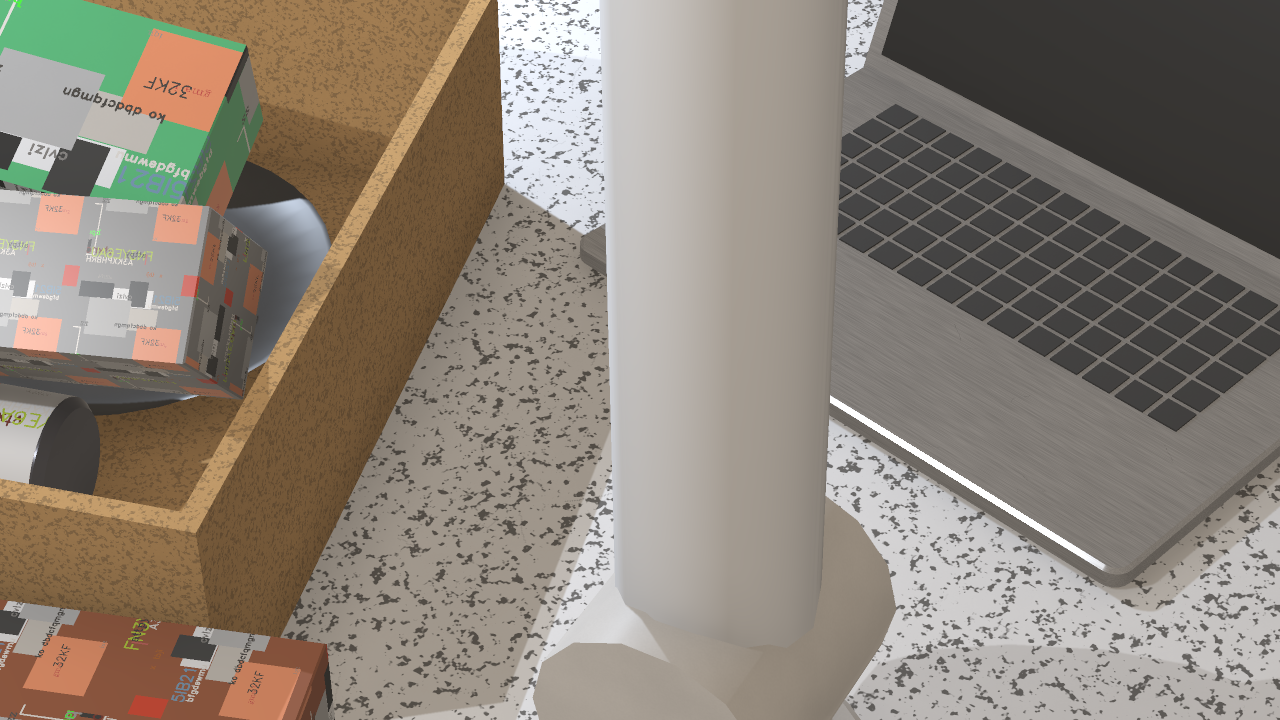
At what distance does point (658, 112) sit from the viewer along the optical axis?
2.520 ft

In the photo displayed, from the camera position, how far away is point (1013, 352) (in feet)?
4.021

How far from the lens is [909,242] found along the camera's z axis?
4.230 feet

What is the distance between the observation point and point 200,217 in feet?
3.428

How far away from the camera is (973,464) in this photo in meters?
1.165

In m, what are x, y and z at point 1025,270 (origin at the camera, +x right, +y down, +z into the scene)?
(0.191, -0.044, 1.272)

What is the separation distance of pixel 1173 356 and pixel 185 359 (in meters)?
0.476

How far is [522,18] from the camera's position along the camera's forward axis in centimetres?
147.0

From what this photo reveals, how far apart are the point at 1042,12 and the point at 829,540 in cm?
47.8

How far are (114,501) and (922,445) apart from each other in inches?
15.00

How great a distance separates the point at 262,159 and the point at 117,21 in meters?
0.231

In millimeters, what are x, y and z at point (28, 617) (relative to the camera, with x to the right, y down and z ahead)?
(-240, 101, 1006)

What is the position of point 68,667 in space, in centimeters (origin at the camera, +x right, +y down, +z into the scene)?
(-22.0, 11.8, 98.6)

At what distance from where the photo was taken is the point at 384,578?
3.692ft

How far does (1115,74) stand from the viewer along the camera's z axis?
131.1cm

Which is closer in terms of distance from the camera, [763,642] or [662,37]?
[662,37]

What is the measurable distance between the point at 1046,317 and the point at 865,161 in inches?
5.91

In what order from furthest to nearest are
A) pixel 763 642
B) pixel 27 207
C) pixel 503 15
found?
pixel 503 15
pixel 27 207
pixel 763 642

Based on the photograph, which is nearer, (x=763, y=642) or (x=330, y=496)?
(x=763, y=642)

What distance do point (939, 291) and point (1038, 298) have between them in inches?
1.90

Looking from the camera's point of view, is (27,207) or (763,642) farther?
(27,207)

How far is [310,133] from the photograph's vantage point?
1.347 meters

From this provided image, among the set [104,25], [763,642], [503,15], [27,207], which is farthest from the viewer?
[503,15]
